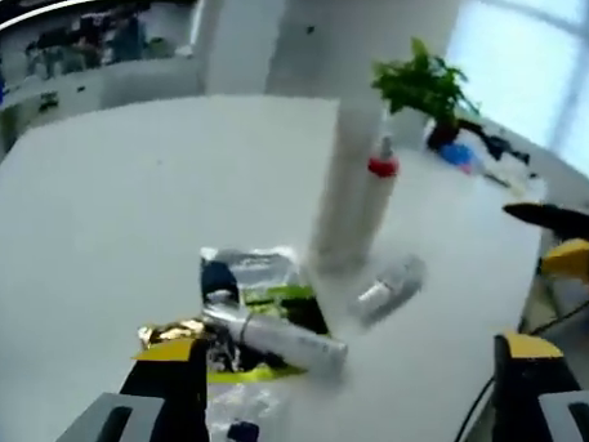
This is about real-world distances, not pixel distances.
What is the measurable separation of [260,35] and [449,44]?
5.854 feet

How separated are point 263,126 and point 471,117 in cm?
85.6

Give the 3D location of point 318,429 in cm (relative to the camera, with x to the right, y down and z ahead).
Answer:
(1.1, 16.1, 16.6)

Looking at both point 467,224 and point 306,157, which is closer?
point 467,224

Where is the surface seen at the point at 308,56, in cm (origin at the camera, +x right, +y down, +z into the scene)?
(9.4, -191.1, 277.1)

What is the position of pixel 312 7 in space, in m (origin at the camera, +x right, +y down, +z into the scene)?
(0.089, -2.511, 2.501)

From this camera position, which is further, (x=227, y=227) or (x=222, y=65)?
(x=222, y=65)

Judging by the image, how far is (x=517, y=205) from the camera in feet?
0.76

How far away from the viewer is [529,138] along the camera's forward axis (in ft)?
4.75

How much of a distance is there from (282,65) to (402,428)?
11.947 feet

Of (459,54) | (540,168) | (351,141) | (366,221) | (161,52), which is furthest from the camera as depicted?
(161,52)

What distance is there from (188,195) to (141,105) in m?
0.69

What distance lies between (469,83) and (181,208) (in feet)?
7.55

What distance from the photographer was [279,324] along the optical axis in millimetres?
210

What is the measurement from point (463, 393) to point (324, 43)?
3.20m

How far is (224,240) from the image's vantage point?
33.3 centimetres

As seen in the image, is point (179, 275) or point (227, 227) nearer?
point (179, 275)

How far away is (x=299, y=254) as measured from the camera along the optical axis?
0.33 meters

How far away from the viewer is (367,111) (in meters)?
0.22

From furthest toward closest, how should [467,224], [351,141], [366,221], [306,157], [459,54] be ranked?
[459,54]
[306,157]
[467,224]
[366,221]
[351,141]

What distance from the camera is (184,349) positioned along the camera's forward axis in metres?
0.09

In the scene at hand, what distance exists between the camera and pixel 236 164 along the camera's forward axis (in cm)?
51.2

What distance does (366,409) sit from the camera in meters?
0.18
